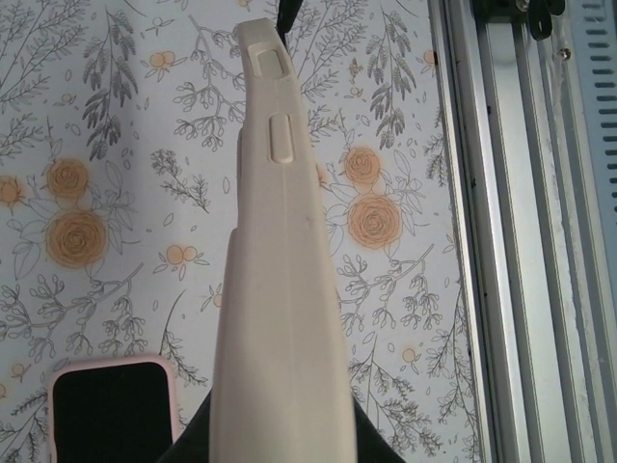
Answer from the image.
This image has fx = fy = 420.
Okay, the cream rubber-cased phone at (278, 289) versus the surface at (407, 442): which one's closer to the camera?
the cream rubber-cased phone at (278, 289)

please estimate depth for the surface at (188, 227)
27.6cm

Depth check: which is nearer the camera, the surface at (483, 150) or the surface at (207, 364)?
the surface at (207, 364)

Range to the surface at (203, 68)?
29.1cm

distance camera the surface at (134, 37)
28.3cm

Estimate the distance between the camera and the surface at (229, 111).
29.0cm

